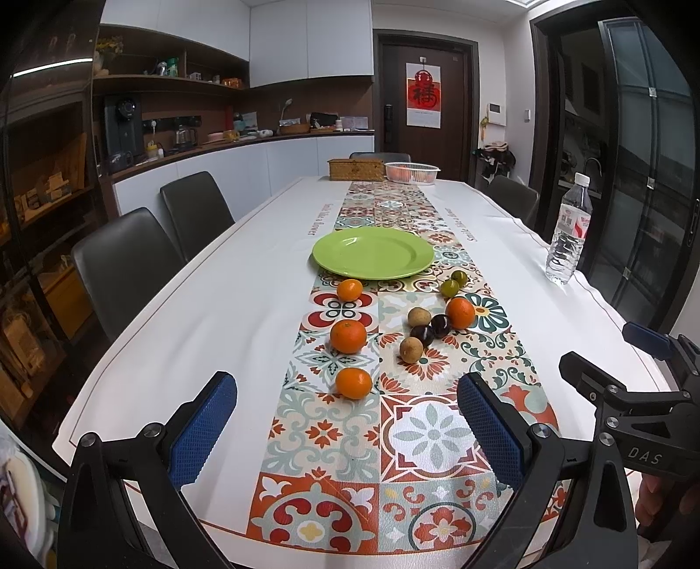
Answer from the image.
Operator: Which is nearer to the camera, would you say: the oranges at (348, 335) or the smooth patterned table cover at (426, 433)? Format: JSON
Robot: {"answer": "smooth patterned table cover"}
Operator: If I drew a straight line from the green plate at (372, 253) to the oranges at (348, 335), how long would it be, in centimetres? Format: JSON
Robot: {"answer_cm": 25}
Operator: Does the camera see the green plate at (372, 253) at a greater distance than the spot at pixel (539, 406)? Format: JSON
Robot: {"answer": true}
